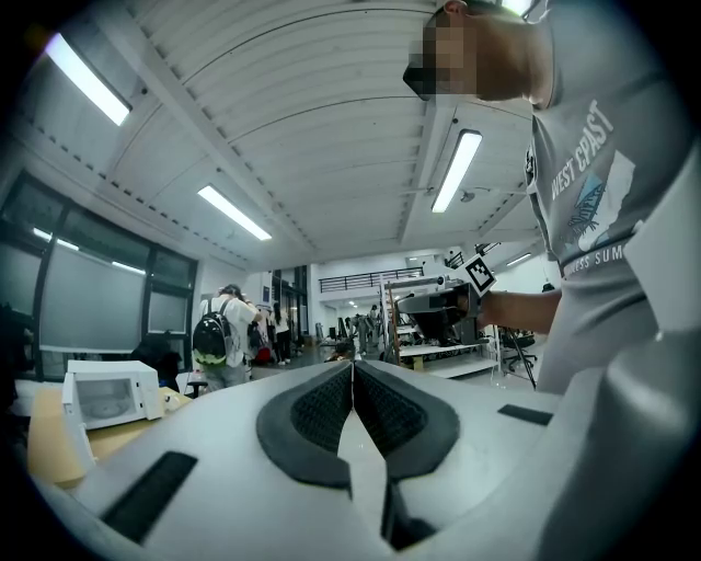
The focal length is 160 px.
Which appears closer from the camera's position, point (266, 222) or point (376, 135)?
point (376, 135)

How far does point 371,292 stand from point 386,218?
8.095 feet

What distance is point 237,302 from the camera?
4.651 ft

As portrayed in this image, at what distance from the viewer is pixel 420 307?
27.6cm

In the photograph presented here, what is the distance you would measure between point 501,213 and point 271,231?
446.7 cm

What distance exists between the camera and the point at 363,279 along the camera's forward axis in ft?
16.37

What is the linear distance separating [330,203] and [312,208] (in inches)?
11.49

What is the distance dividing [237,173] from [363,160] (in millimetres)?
1361

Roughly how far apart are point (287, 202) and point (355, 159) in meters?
1.13

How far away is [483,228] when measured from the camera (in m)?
3.13

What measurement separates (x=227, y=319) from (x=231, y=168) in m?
1.48

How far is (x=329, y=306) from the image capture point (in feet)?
17.64

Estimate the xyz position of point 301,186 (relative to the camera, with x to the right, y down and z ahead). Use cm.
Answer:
(-65.9, -123.0, 191.3)

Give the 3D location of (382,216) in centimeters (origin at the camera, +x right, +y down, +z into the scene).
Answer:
(51.6, -114.4, 273.7)

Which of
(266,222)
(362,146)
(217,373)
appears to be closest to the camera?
(217,373)

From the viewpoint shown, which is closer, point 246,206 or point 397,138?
point 397,138

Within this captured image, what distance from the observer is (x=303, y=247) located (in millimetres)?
3182

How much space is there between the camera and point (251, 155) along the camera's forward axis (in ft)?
4.33

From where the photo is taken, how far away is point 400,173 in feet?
6.04

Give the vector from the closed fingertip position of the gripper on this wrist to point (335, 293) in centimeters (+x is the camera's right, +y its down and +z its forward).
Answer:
(-52.4, 27.3, 480.0)

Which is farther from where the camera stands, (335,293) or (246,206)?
(335,293)

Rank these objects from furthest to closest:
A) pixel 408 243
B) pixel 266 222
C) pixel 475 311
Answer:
1. pixel 408 243
2. pixel 266 222
3. pixel 475 311

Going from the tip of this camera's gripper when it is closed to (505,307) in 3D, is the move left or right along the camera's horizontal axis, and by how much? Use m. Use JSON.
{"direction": "right", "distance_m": 0.287}

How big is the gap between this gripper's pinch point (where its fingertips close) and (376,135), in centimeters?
195.7

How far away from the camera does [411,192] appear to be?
188.6 cm

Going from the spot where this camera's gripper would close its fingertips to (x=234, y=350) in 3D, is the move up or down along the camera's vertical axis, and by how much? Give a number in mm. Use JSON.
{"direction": "down", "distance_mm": 606}

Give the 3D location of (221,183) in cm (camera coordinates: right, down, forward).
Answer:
(-162.9, -122.9, 156.2)
